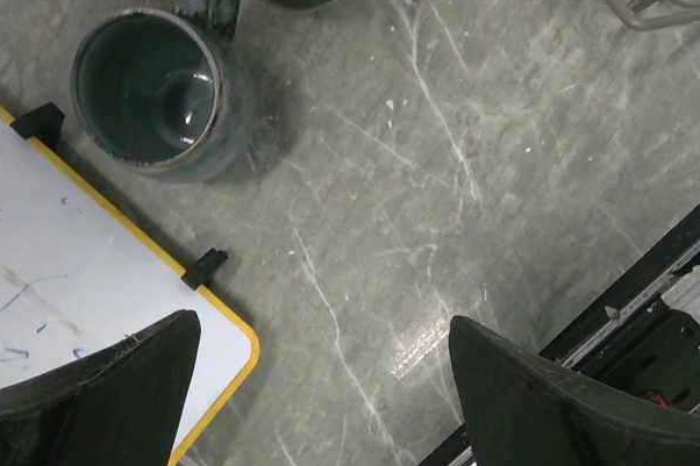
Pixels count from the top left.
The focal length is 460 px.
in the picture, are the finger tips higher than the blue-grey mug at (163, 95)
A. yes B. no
B. no
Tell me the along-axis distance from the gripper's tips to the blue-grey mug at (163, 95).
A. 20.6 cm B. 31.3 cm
A. 20.6 cm
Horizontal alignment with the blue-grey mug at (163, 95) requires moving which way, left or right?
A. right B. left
B. left
